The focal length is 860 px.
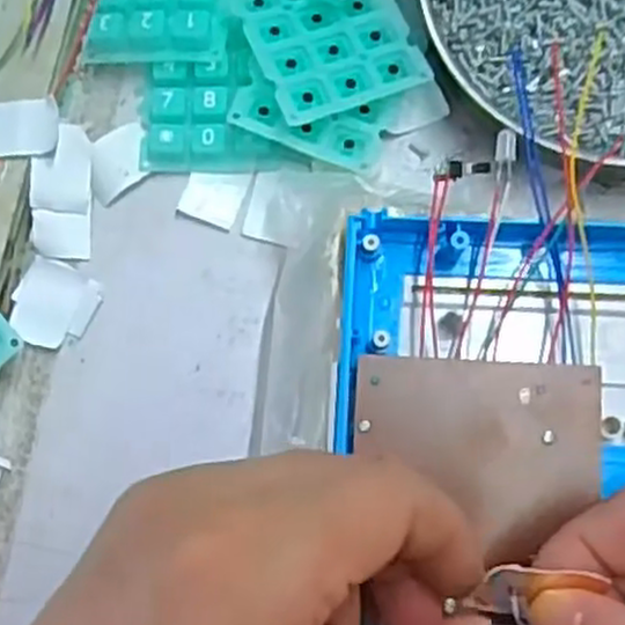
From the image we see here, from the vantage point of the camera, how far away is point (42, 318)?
29.4 centimetres

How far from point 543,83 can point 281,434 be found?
0.144 metres

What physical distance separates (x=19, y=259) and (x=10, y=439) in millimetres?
63

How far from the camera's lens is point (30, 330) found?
0.958 ft

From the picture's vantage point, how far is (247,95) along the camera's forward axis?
0.290 m

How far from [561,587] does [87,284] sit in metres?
0.182

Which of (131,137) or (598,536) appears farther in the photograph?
(131,137)

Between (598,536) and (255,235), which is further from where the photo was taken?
(255,235)

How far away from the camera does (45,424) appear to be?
11.38 inches

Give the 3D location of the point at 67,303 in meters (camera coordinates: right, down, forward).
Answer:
(-0.085, -0.003, 0.295)

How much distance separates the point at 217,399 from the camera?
0.290 meters

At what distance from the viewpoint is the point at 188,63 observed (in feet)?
0.992

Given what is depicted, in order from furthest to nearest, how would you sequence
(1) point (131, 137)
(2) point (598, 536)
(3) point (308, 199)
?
(1) point (131, 137) → (3) point (308, 199) → (2) point (598, 536)

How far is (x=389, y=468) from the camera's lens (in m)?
0.185

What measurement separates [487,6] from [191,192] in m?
0.115

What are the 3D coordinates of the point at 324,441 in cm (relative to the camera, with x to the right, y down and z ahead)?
(0.3, 3.7, 24.8)

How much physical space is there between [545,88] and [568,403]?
109mm

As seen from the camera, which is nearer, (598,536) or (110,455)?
(598,536)

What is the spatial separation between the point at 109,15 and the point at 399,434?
17.5 centimetres

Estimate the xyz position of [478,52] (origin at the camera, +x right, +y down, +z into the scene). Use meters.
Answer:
(0.054, -0.085, 0.295)

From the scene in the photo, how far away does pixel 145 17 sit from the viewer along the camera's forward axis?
0.298 metres

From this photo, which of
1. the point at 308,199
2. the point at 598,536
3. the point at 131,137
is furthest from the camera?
the point at 131,137

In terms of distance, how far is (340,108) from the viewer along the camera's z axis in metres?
0.284
